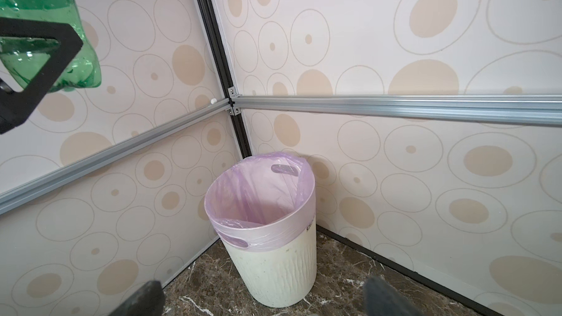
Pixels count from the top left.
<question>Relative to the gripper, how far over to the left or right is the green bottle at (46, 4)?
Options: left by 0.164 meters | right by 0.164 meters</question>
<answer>left by 0.164 meters</answer>
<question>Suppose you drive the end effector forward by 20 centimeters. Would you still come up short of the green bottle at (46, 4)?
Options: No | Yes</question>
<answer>No</answer>
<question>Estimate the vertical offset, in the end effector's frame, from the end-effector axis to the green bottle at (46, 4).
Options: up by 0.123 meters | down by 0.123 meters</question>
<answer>up by 0.123 meters</answer>
